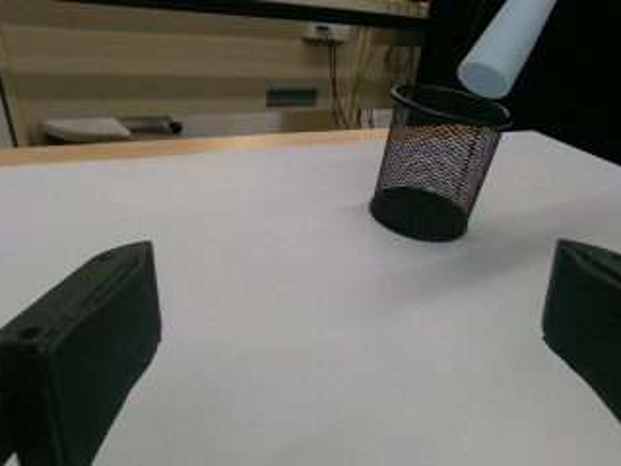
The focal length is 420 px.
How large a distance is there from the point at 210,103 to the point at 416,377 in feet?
4.691

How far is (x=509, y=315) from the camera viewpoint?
0.262m

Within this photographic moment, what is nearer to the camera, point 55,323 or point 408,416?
point 55,323

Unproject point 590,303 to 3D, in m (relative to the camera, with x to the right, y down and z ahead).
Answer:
(0.054, 0.014, 0.081)

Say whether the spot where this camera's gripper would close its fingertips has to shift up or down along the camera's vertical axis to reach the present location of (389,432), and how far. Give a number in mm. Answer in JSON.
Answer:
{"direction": "down", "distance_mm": 78}

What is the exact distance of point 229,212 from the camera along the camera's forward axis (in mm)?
326

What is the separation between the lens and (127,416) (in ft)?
0.564

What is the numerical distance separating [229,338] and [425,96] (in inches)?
9.91

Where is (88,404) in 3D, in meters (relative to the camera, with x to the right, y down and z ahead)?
(-0.035, 0.027, 0.065)

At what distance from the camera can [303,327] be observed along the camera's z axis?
0.754 feet

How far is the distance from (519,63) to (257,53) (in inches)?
53.41

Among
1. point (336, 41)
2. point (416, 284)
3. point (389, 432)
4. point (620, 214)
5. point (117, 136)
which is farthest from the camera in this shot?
point (117, 136)

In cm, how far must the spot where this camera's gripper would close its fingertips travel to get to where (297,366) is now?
11.1

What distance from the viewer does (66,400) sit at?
6.0cm

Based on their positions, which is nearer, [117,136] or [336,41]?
[336,41]

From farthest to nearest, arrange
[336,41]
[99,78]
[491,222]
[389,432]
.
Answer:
1. [336,41]
2. [99,78]
3. [491,222]
4. [389,432]

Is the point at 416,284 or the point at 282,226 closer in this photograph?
the point at 416,284

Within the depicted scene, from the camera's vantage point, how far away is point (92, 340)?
0.066m

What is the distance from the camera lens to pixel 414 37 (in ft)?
5.534

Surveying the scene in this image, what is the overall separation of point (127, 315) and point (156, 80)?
4.729 feet

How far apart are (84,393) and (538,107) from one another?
129.0cm

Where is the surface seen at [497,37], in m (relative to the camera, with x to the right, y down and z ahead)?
(0.100, -0.104, 0.225)

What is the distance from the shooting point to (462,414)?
19.5cm

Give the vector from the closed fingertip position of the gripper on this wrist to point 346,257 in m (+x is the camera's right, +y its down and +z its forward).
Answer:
(0.017, 0.009, 0.179)

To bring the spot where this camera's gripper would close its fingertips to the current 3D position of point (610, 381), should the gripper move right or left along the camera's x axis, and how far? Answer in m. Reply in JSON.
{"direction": "right", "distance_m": 0.047}

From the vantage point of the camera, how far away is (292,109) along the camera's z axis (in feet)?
5.321

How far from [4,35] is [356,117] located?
3.964 ft
